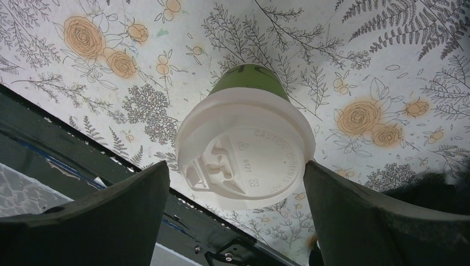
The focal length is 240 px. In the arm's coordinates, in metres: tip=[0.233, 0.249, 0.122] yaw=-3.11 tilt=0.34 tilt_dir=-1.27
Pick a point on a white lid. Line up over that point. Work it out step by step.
White lid: at (245, 141)
Going straight down, the gripper lands at: (235, 165)
Error right in the picture ~ 0.007 m
Error up in the picture ~ 0.020 m
Picture right, in the arm's axes = (cos(yaw), sin(yaw)) = (cos(-3.11), sin(-3.11)) = (-1.000, -0.032)
Picture up, in the arm's axes = (-sin(yaw), cos(yaw)) = (0.032, -1.000)
Move = error right * picture right + error up * picture up = 0.007 * (-1.000, -0.032) + 0.020 * (0.032, -1.000) = (-0.006, -0.020) m
Target = tip + move = (0.233, 0.249) + (-0.006, -0.020) = (0.227, 0.229) m
Length of the move = sqrt((-0.006)**2 + (-0.020)**2) = 0.021 m
Lined up before the move (within 0.02 m)? 0.021 >= 0.02, so no
